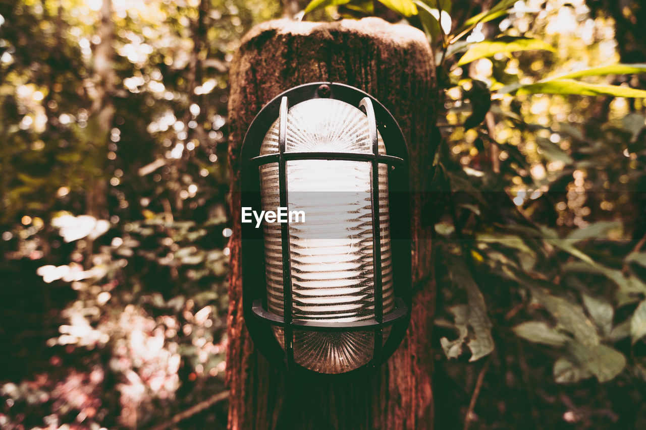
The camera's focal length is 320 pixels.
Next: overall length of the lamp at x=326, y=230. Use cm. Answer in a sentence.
I'd put the lamp at x=326, y=230 at 23.5 centimeters.
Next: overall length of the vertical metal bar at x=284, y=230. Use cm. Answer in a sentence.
I'd put the vertical metal bar at x=284, y=230 at 20.3 centimeters.
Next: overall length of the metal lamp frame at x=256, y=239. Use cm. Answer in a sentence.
I'd put the metal lamp frame at x=256, y=239 at 25.7 centimeters.
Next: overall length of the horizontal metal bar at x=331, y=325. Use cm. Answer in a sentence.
I'd put the horizontal metal bar at x=331, y=325 at 11.3 centimeters.
